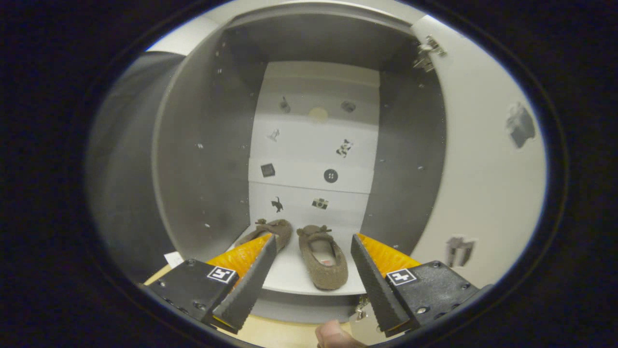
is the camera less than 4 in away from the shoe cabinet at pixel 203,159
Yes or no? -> No
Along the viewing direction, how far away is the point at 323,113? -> 16 in
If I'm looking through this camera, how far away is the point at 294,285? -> 9 in
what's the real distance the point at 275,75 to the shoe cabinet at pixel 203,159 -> 15 in
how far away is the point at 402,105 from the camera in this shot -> 10 in
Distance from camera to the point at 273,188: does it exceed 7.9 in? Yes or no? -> Yes
